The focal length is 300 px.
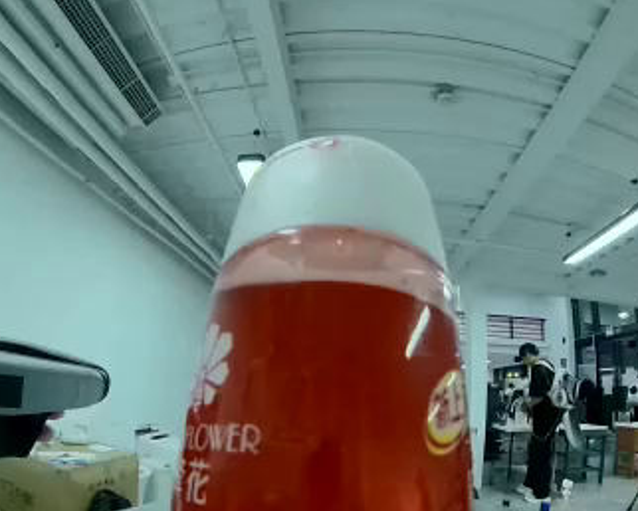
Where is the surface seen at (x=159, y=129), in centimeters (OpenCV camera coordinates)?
(-117.4, -99.8, 218.6)

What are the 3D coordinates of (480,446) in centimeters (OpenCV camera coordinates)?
(179.1, 197.1, 252.4)

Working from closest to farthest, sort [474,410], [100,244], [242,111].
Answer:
[242,111]
[100,244]
[474,410]

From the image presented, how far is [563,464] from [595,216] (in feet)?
9.569

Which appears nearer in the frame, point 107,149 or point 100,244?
point 107,149

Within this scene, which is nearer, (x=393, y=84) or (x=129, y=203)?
(x=393, y=84)

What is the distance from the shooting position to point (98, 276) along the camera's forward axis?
7.477 ft

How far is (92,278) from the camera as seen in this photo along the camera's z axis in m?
2.207

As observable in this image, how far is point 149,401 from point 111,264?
1.452 m

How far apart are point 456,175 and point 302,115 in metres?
1.303

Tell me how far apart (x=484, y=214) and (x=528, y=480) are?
2863mm

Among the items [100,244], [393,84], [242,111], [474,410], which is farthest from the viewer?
[474,410]

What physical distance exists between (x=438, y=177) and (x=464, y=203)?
45.3cm

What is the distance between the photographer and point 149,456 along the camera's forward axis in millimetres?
2107

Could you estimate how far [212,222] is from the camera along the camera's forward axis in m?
3.428

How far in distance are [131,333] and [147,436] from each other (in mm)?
1017

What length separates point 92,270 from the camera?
221.7cm

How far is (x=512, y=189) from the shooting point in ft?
7.347

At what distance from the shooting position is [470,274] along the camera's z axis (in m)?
3.743

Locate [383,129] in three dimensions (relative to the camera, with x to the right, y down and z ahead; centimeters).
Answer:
(43.4, -89.3, 212.7)

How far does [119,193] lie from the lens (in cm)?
247.3

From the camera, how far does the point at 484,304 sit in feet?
11.599

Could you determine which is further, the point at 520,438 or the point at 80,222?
the point at 520,438
